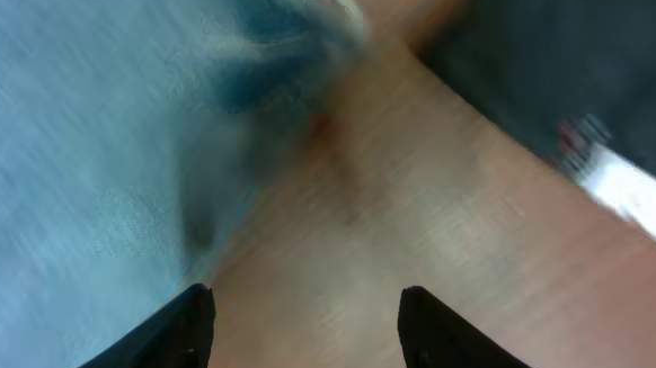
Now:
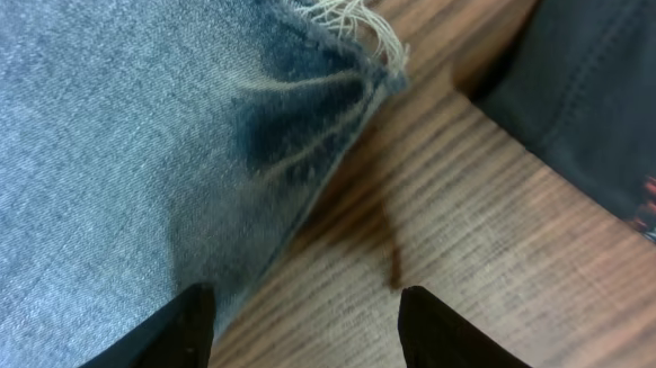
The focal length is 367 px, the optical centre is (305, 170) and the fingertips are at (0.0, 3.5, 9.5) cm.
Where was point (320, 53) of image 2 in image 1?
[288, 17]
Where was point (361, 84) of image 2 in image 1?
[326, 46]
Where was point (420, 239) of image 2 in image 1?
[377, 183]
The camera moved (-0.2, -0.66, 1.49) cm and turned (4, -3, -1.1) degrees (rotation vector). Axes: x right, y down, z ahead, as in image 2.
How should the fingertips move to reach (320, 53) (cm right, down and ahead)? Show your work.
Match in image 1: (288, 17)
Lens distortion: small
Corrected for the turn = (288, 17) rotated by (-4, 3, 1.1) degrees = (310, 46)
Shift in x = 310 − 320 = -10 px
Pixels from centre = 310 − 305 = 5 px
Depth = (focal length × move right − pixels from centre × move ahead) / shift = (367 × (-0.2) − 5 × 1.49) / (-10) = (-73.4 − 7.45) / (-10) = -80.85 / (-10) = 8.1 cm
Right of the camera = (x − centre x) × depth / focal length = (320 − 305) × 8.1 / 367 = 0.3 cm
Down from the camera = (y − centre y) × depth / focal length = (53 − 170) × 8.1 / 367 = -2.6 cm
From the fingertips = (right, down, depth) − fingertips = (0.3, -2.6, 8.1) − (0.0, 3.5, 9.5) = (0.3, -6.1, -1.4) cm
Between the fingers? no
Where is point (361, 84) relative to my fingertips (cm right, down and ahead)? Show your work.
Match in image 1: (326, 46)
Lens distortion: small
Corrected for the turn = (326, 46) rotated by (-4, 3, 1.1) degrees = (347, 74)
Shift in x = 347 − 361 = -14 px
Pixels from centre = 347 − 305 = 42 px
Depth = (focal length × move right − pixels from centre × move ahead) / shift = (367 × (-0.2) − 42 × 1.49) / (-14) = (-73.4 − 62.58) / (-14) = -135.98 / (-14) = 9.7 cm
Right of the camera = (x − centre x) × depth / focal length = (361 − 305) × 9.7 / 367 = 1.5 cm
Down from the camera = (y − centre y) × depth / focal length = (84 − 170) × 9.7 / 367 = -2.3 cm
From the fingertips = (right, down, depth) − fingertips = (1.5, -2.3, 9.7) − (0.0, 3.5, 9.5) = (1.5, -5.8, 0.2) cm
Between the fingers? no
